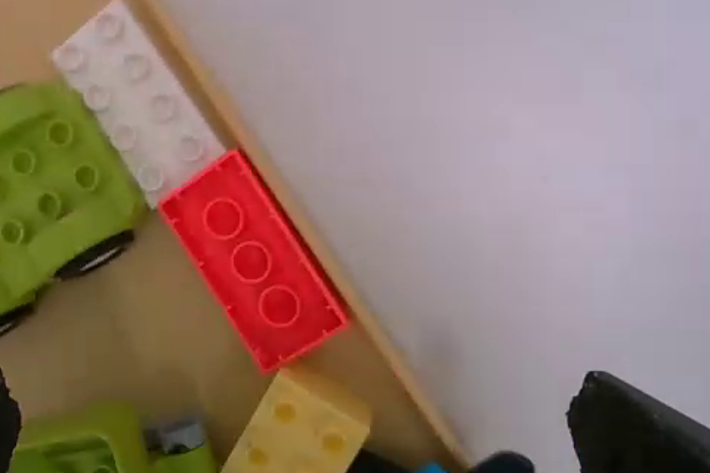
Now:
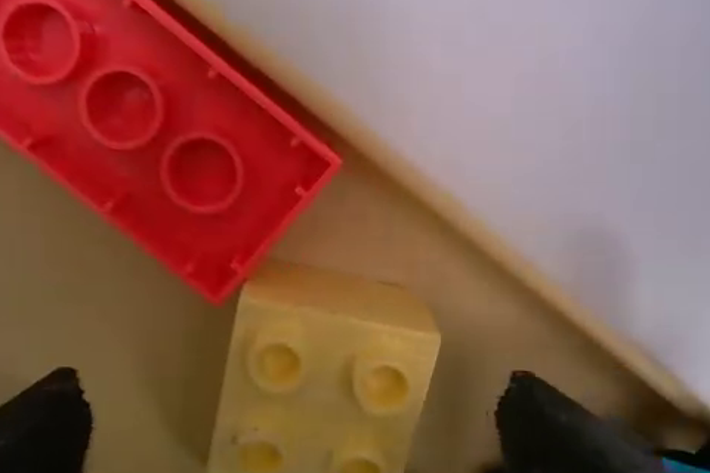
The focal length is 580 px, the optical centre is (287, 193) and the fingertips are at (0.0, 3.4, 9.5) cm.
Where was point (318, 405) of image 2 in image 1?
[297, 440]
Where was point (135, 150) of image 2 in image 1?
[250, 284]
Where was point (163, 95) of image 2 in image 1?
[272, 263]
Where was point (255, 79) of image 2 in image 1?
[319, 269]
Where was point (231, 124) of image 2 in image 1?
[301, 288]
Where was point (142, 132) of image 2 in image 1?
[257, 277]
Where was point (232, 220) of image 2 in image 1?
[286, 334]
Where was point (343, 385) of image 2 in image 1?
[312, 435]
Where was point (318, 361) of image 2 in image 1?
[304, 418]
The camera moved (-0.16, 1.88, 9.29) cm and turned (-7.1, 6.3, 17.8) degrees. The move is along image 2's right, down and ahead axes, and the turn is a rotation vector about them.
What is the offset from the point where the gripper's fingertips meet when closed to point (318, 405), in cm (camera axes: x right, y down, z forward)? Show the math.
In image 1: (297, 440)
Lens distortion: too large to triangulate
Depth ≈ 9.3 cm
Right of the camera = (x − centre x) × depth / focal length = (318 − 287) × 9.3 / 580 = 0.5 cm
Down from the camera = (y − centre y) × depth / focal length = (405 − 193) × 9.3 / 580 = 3.4 cm
From the fingertips = (right, down, depth) − fingertips = (0.5, 3.4, 9.3) − (0.0, 3.4, 9.5) = (0.5, 0.0, -0.2) cm
If I closed now, would that point be between the fingertips? yes
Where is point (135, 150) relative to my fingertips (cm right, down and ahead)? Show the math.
In image 1: (250, 284)
Lens distortion: small
Without the rotation = (250, 284) rotated by (7.1, -6.3, -17.8) degrees = (206, 230)
Disparity in y = 230 − 150 = 80 px
Pixels from centre = 230 − 193 = 37 px
Depth = (focal length × move down − pixels from centre × move ahead) / disparity = (580 × 1.88 − 37 × 9.29) / 80 = (1090.4 − 343.73) / 80 = 746.67 / 80 = 9.3 cm
Right of the camera = (x − centre x) × depth / focal length = (135 − 287) × 9.3 / 580 = -2.4 cm
Down from the camera = (y − centre y) × depth / focal length = (150 − 193) × 9.3 / 580 = -0.7 cm
From the fingertips = (right, down, depth) − fingertips = (-2.4, -0.7, 9.3) − (0.0, 3.4, 9.5) = (-2.4, -4.1, -0.2) cm
If I closed now, would that point be between the fingertips? no
